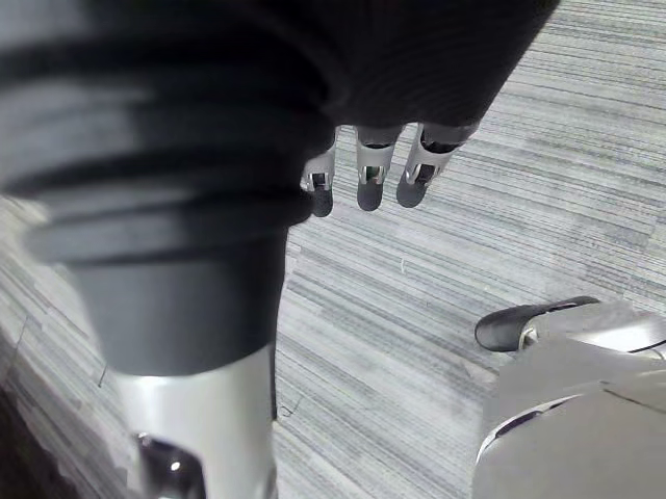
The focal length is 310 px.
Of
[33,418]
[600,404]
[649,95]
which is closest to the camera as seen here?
[600,404]

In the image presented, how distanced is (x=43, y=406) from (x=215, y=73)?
58.83 inches

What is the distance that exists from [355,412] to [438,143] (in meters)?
0.596

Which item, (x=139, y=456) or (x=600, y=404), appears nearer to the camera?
(x=139, y=456)

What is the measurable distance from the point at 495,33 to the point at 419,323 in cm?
55.7

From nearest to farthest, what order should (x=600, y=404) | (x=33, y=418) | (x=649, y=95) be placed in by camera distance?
(x=600, y=404) → (x=649, y=95) → (x=33, y=418)

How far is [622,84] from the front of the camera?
0.504 meters

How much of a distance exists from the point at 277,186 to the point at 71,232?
0.033 meters

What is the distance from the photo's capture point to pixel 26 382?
44.57 inches

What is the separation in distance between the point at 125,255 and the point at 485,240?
597mm

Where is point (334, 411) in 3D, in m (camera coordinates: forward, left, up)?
(0.632, -0.021, -0.300)

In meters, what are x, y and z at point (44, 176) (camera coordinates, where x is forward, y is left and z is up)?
(0.047, 0.042, 0.013)

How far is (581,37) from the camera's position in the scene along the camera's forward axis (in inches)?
21.03

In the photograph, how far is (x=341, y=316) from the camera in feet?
2.114

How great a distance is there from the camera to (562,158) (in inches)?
20.70

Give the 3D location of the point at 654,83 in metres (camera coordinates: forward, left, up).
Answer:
(0.486, -0.529, 0.286)

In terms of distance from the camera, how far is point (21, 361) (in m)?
1.159

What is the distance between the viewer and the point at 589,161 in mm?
511

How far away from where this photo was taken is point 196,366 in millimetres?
52

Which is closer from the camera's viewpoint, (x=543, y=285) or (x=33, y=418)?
(x=543, y=285)

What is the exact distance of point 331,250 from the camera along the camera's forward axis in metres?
0.670

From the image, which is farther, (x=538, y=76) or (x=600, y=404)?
(x=538, y=76)

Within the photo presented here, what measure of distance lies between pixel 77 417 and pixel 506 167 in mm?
1346
